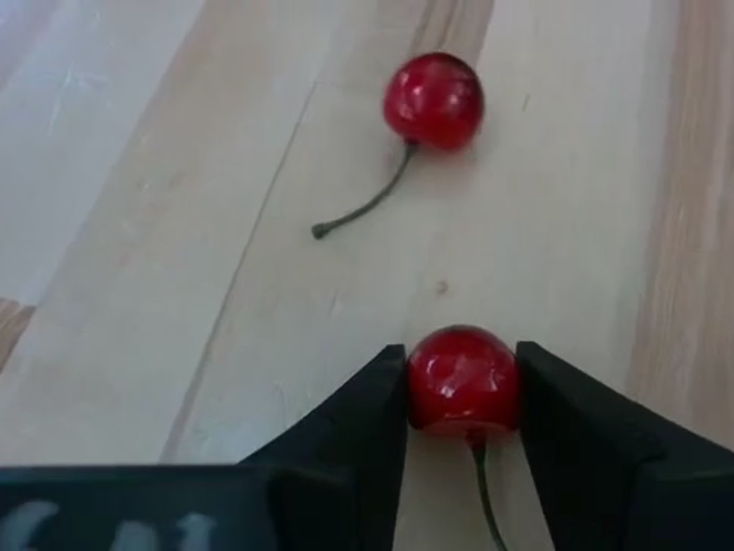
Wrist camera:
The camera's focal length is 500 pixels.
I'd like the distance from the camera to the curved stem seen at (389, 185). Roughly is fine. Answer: 5 inches
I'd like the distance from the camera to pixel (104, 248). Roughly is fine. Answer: 5 inches
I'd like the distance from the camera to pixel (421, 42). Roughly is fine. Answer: 5 inches
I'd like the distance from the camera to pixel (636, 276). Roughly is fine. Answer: 4 inches
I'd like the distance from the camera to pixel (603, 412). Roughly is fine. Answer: 3 inches
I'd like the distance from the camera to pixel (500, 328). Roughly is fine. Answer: 4 inches
